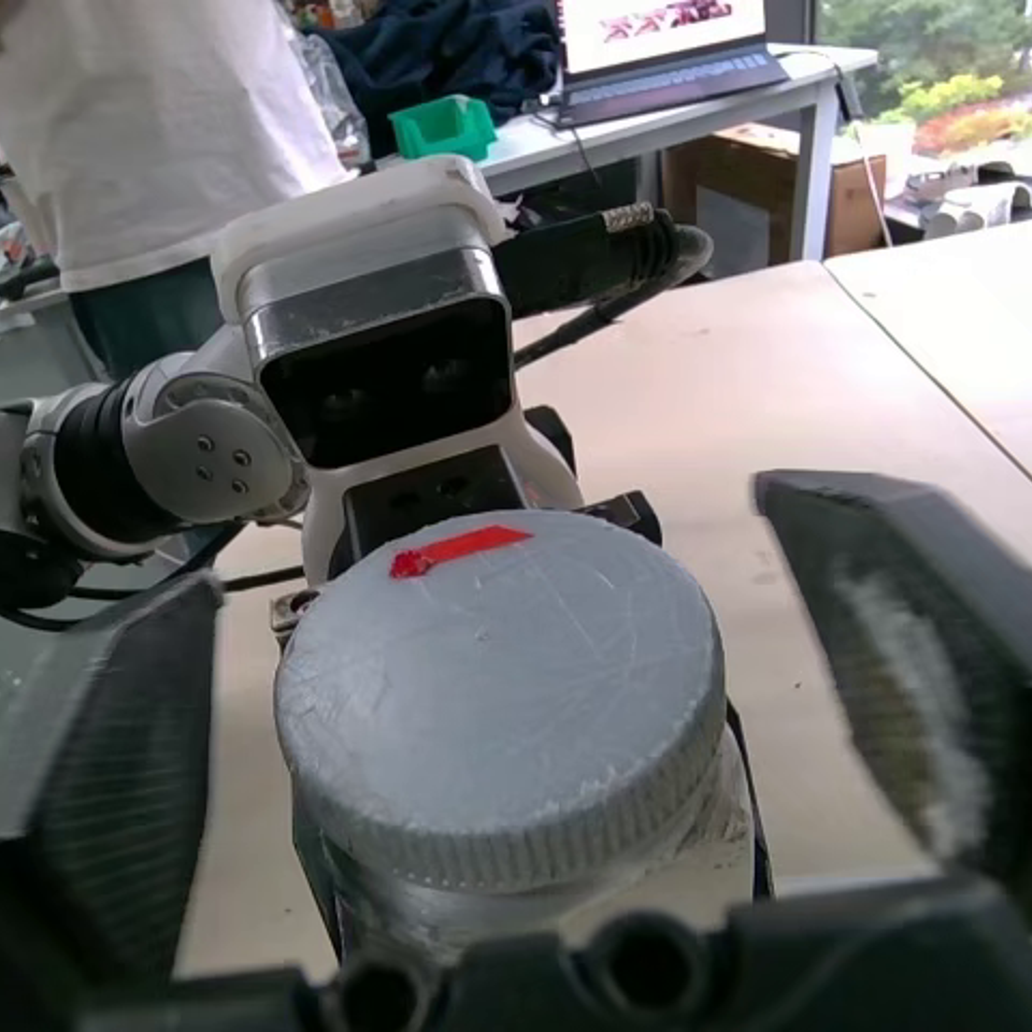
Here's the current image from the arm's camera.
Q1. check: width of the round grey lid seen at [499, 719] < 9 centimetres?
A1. Yes

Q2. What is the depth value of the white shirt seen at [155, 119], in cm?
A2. About 91.7 centimetres

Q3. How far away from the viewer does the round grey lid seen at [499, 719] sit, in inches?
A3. About 3.2 inches

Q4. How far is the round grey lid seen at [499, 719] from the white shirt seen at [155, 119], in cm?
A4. About 99.3 centimetres

